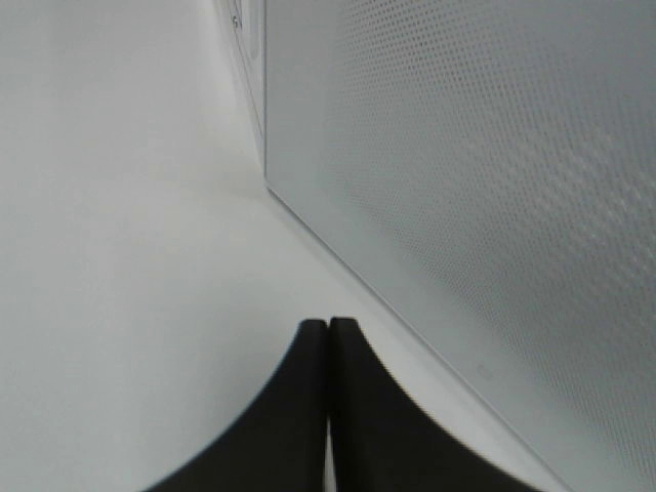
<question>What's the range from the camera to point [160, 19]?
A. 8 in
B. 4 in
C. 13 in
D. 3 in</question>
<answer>C</answer>
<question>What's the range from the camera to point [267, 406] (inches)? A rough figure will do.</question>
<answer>3 in</answer>
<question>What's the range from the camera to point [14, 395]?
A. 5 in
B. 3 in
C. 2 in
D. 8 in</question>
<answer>D</answer>
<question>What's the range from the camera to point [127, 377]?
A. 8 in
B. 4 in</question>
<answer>A</answer>
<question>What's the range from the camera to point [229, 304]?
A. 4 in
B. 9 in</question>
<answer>B</answer>
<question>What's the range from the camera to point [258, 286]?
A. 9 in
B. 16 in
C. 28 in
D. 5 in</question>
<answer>A</answer>
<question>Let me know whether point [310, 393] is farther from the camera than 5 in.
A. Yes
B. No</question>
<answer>B</answer>
